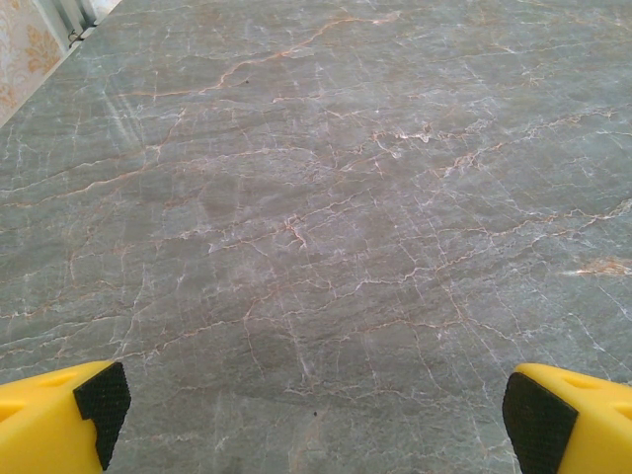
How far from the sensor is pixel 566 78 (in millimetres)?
285

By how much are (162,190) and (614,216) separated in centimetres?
25.3

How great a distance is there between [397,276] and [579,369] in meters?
0.083

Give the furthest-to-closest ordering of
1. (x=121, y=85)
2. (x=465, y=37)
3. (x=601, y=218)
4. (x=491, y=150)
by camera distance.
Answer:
(x=465, y=37) > (x=121, y=85) > (x=491, y=150) > (x=601, y=218)

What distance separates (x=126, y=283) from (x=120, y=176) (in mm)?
82

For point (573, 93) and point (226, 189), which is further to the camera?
point (573, 93)

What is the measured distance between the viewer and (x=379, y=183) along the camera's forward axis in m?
0.227

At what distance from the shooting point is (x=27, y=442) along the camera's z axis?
6.6 centimetres

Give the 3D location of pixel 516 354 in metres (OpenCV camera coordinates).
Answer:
(0.087, 0.049, 0.163)

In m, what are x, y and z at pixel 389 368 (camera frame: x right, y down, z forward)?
(0.033, 0.055, 0.162)

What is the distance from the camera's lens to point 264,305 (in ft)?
0.598

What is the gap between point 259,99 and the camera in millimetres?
285

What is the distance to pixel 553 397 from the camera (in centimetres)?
7.5

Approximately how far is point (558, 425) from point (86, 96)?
34.8 cm

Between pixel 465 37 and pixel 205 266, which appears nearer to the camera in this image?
pixel 205 266

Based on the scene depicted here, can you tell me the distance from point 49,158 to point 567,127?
341mm

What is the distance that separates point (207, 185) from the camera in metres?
0.233

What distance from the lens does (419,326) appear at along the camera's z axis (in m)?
0.173

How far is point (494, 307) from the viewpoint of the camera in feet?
0.579

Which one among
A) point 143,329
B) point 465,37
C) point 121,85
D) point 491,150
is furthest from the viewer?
point 465,37

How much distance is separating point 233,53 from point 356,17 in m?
0.123

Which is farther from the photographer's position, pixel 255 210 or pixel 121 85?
pixel 121 85

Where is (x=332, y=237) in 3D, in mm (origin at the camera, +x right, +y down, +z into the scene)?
(11, 0, 205)
